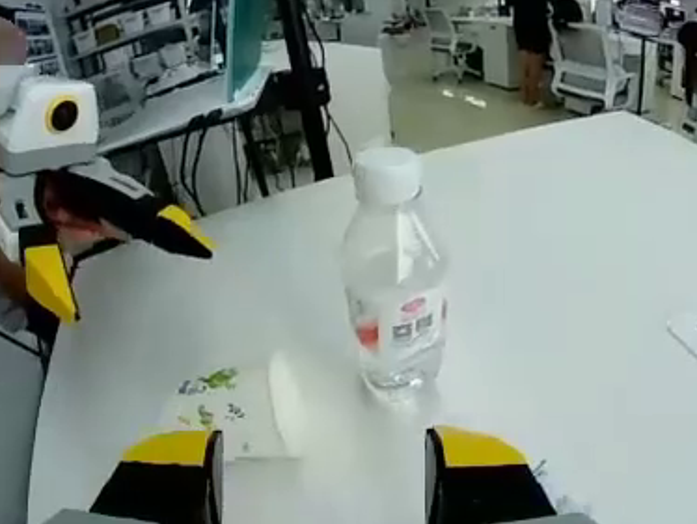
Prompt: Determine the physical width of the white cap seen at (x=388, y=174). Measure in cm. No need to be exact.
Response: 3 cm

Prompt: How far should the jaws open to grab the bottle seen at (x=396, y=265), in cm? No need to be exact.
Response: 5 cm

